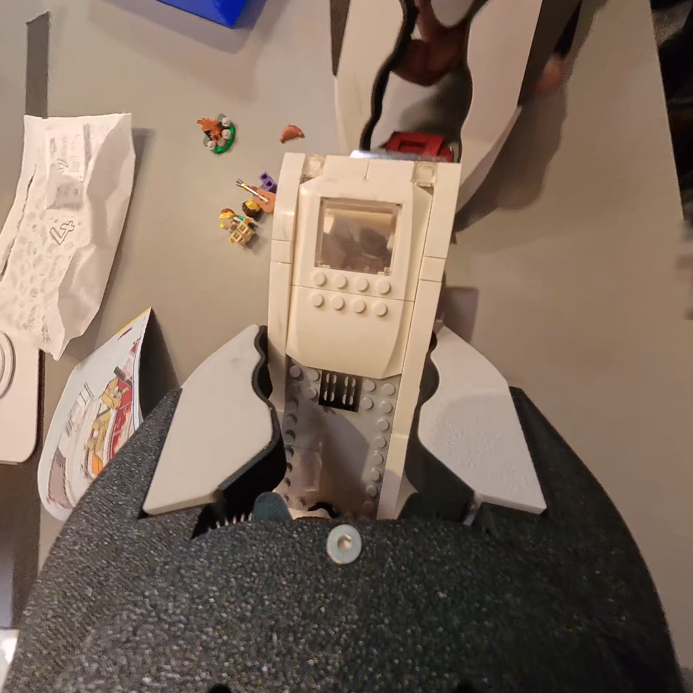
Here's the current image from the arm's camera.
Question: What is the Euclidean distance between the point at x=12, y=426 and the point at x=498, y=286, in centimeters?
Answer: 52.8 centimeters.

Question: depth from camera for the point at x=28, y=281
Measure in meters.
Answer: 0.334 meters.

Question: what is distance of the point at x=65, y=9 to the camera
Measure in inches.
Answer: 14.1 inches.

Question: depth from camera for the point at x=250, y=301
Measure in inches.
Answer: 9.8 inches.

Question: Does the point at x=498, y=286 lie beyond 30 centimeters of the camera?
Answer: No.

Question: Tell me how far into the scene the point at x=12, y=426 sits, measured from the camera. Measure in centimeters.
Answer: 33.9 centimeters.

